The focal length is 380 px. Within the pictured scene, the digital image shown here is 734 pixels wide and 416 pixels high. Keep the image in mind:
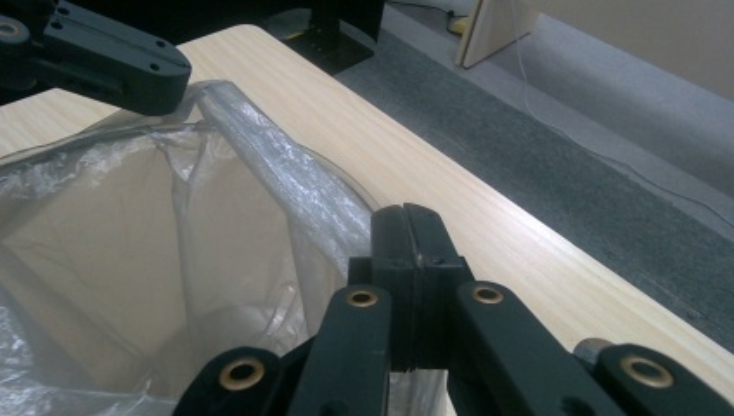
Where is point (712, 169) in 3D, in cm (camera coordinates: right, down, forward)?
(130.6, -15.0, 141.2)

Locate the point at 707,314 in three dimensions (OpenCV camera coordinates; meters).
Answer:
(0.942, 0.293, 1.034)

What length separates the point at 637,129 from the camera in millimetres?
1515

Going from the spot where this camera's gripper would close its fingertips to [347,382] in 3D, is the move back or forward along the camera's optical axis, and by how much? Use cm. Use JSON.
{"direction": "back", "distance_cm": 6.3}

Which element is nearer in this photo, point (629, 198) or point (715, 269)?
point (715, 269)

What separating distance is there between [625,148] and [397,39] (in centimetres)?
105.9

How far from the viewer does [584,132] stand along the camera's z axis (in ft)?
4.83

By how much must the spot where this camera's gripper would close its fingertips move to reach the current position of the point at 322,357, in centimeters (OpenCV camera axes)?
(-1.5, 1.5, -5.9)

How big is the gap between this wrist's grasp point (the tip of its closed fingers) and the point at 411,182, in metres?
0.25

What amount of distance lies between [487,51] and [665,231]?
100.3cm

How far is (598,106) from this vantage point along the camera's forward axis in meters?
1.58

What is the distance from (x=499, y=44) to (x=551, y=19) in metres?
0.55

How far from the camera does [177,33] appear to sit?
127.8 cm

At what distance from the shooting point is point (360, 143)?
1.269 feet

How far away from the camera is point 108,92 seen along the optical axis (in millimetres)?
129

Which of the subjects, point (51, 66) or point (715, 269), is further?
point (715, 269)

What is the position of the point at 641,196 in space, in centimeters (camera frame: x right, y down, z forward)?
(94.9, -4.1, 129.0)

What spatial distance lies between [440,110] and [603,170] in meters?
0.63

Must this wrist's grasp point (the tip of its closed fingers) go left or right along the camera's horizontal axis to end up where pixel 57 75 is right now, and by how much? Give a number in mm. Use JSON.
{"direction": "left", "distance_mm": 108}

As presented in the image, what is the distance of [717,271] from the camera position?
1.13m

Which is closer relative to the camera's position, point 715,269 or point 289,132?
point 289,132

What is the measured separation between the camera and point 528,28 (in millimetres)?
1840

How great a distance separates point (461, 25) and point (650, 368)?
6.468 feet

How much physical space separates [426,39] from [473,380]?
190.9 cm

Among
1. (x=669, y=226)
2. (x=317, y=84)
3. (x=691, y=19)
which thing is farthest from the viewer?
(x=669, y=226)

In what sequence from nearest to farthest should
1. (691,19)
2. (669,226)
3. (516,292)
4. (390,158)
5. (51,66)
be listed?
(51,66)
(516,292)
(390,158)
(691,19)
(669,226)

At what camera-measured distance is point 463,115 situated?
1.45 meters
